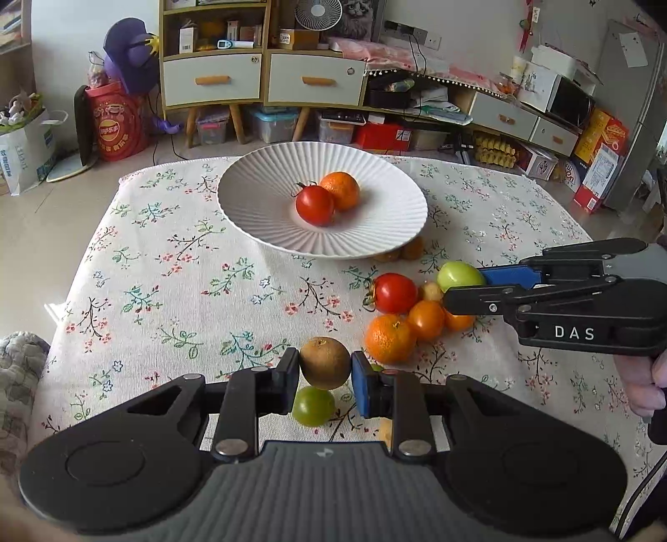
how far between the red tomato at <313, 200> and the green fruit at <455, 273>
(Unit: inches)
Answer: Approx. 6.0 inches
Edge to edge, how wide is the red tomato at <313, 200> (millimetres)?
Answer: Approx. 36 millimetres
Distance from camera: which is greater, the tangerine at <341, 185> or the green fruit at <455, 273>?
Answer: The tangerine
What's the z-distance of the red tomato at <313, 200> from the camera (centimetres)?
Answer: Approx. 28.4 centimetres
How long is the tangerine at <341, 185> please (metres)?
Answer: Approx. 0.042 metres
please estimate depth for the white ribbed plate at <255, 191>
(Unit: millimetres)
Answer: Approx. 305 millimetres
